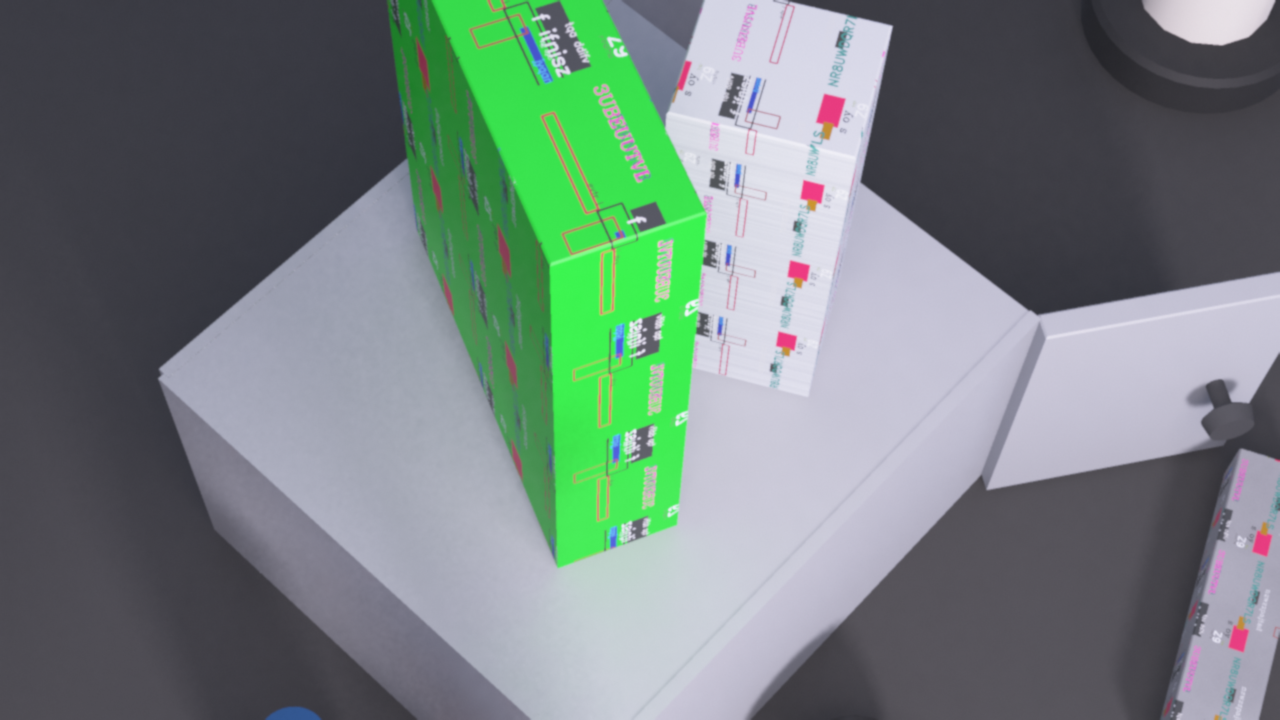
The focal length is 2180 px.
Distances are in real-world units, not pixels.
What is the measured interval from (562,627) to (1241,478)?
42.2 cm

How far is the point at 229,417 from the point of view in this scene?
103.4 cm

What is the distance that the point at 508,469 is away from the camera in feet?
3.361

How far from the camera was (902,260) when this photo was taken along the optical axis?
108.3cm

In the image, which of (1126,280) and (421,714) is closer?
(421,714)

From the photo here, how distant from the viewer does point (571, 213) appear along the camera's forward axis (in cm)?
76.8

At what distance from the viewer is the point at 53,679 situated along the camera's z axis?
1.160 meters

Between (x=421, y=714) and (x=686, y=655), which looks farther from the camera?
(x=421, y=714)

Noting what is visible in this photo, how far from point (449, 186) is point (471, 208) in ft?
0.140

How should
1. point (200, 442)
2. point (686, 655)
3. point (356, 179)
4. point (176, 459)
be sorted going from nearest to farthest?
point (686, 655) → point (200, 442) → point (176, 459) → point (356, 179)

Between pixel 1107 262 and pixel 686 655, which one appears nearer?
pixel 686 655

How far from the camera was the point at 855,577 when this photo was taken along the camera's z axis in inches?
44.49

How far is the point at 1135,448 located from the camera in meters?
1.214

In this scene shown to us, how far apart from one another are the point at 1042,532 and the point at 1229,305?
19.6 centimetres

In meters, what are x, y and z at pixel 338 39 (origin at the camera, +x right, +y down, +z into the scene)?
(-0.188, -0.200, 1.360)

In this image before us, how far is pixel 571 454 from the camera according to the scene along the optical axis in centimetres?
89.9

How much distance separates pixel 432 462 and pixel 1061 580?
1.249ft

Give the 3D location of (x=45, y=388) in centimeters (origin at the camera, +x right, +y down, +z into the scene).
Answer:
(-33.9, 1.6, 124.1)

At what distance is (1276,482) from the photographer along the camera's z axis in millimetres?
1192

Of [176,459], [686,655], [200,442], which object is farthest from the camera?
[176,459]

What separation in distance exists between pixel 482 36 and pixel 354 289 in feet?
0.952

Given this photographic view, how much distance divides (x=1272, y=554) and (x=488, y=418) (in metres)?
0.441

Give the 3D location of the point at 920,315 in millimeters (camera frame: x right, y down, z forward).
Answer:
(138, -22, 1069)
